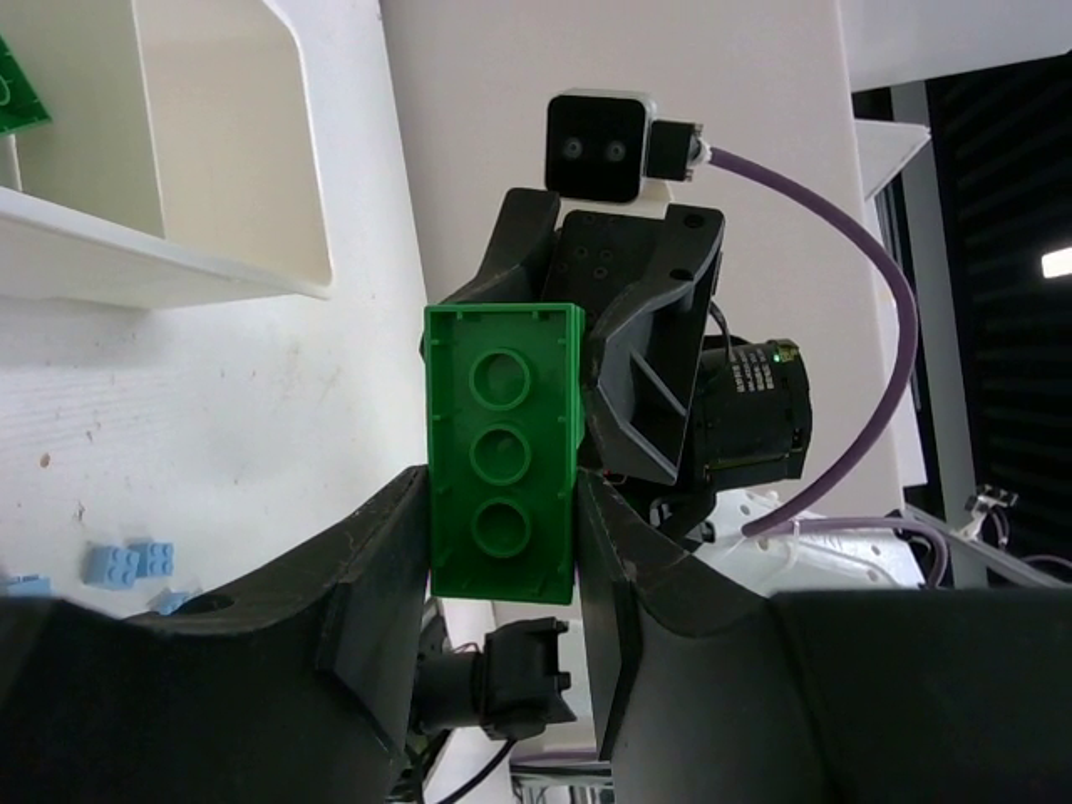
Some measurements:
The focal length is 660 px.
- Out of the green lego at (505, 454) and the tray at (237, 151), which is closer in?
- the green lego
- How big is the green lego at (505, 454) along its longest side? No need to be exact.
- 6 cm
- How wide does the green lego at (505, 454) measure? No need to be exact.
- 3 cm
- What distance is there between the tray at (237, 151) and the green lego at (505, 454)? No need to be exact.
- 27 cm
